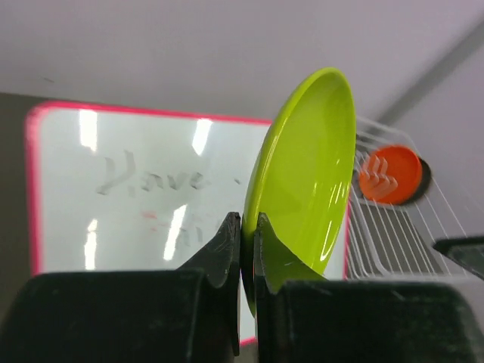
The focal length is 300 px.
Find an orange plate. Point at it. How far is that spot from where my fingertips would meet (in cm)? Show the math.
Where the fingertips would meet: at (247, 220), depth ≈ 14.9 cm
Orange plate: at (402, 165), depth ≈ 69.5 cm
Ahead = object depth − fingertip depth = 69.5 − 14.9 = 54.6 cm
Right of the fingertips ≈ 37.0 cm
Down from the fingertips ≈ -5.7 cm
Total distance = √(ahead² + right² + down²) = √(54.6² + 37.0² + (-5.7)²) = 66.2 cm
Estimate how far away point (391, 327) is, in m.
0.030
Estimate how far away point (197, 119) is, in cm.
34.2
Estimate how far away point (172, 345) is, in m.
0.030
